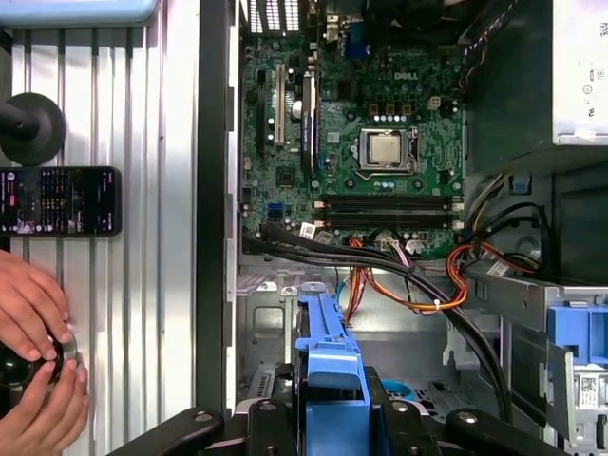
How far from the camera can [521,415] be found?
29.8 centimetres

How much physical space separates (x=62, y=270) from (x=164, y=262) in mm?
124

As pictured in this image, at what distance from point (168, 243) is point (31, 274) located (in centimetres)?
15.1

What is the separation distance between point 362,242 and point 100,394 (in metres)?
0.352

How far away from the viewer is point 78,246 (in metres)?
0.435

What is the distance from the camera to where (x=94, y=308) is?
1.430 ft

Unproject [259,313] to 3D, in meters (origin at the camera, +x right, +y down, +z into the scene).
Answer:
(-0.051, 0.092, 0.430)

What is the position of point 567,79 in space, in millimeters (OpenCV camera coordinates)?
(195, -114, 275)

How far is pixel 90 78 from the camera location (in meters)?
0.437

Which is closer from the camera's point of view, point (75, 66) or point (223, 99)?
point (223, 99)

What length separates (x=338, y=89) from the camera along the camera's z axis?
16.41 inches

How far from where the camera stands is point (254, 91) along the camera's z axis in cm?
41.5

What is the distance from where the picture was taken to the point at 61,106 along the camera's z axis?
436 millimetres

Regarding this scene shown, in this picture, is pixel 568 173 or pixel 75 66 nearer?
pixel 568 173

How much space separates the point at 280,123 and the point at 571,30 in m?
0.261

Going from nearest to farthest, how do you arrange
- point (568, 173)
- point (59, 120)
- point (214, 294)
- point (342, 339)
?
point (342, 339) < point (214, 294) < point (568, 173) < point (59, 120)

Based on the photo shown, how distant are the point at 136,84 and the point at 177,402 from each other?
0.375 meters

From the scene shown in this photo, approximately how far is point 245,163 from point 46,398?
0.328m

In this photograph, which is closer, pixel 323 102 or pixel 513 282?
pixel 513 282

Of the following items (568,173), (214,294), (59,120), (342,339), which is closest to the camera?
(342,339)

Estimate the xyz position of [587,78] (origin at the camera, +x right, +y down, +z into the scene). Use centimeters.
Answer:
(21.0, -11.4, 27.5)

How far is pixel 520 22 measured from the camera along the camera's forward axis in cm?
32.0

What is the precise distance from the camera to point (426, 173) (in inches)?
16.46
